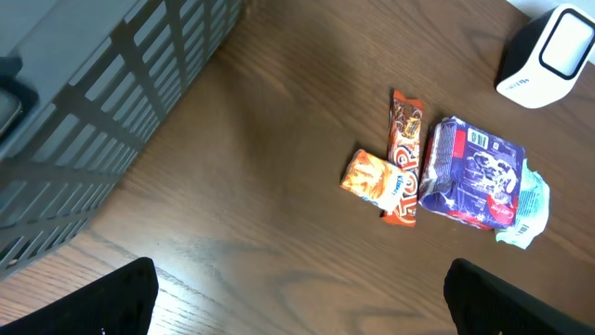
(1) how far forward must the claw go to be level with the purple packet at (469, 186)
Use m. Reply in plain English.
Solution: The fingertips would come level with the purple packet at (469, 186) after a forward move of 0.257 metres.
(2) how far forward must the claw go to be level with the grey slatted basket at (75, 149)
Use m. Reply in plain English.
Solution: The fingertips would come level with the grey slatted basket at (75, 149) after a forward move of 0.092 metres.
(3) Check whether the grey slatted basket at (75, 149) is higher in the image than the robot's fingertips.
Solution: Yes.
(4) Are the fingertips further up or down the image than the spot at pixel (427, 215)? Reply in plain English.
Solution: The fingertips are further down in the image.
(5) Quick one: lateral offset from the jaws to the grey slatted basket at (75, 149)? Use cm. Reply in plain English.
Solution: Lining my fingers up with the grey slatted basket at (75, 149) takes a sideways move of 13.1 centimetres to the left.
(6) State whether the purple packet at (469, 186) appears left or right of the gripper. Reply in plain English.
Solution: To grasp the purple packet at (469, 186), the jaws have to slide right.
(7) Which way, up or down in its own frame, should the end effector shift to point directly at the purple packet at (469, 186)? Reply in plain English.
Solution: For pointing at the purple packet at (469, 186), the required vertical shift in the end effector's frame is down.
